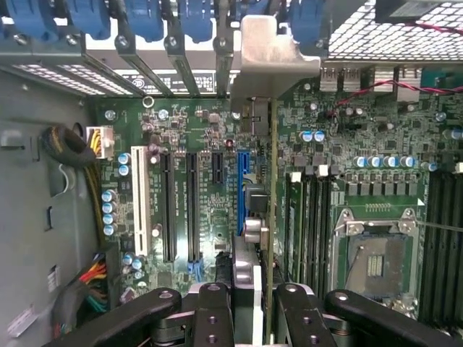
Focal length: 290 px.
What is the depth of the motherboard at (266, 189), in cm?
24.4
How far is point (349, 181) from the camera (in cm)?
23.8
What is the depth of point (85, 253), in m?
0.216
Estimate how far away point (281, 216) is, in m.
0.237
